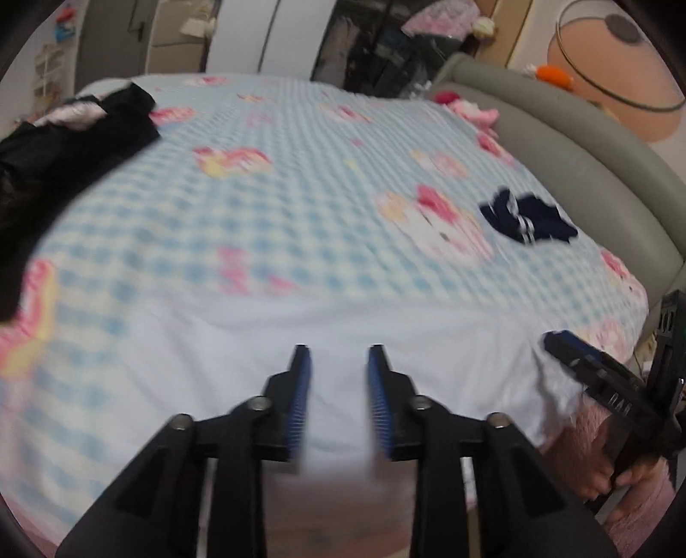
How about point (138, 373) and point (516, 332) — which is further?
point (516, 332)

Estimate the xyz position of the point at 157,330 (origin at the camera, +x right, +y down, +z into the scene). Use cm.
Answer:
(-11.0, 2.8, 13.4)

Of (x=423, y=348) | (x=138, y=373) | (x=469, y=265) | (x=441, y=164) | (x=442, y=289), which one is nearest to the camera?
(x=138, y=373)

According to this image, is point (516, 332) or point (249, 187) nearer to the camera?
point (516, 332)

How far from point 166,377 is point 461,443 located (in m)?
0.140

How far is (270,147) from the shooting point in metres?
0.377

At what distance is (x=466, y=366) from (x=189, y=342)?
0.170m

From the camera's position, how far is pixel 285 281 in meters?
0.198

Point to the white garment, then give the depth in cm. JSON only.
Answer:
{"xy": [343, 343], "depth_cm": 14.5}

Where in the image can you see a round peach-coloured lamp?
[613, 64]

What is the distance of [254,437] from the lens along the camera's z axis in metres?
0.064

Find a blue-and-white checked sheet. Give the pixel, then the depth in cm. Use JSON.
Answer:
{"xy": [299, 180], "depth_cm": 31.4}

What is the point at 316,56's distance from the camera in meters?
1.382

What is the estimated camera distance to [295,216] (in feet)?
0.844

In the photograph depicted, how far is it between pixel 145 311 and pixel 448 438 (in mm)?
178

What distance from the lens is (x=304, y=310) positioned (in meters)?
0.167

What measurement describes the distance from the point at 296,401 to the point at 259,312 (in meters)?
0.092

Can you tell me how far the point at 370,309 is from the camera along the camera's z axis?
0.552ft

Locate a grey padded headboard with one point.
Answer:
(578, 142)

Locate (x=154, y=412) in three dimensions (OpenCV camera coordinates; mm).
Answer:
(-92, 65, 99)

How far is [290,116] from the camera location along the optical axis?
1.817 feet
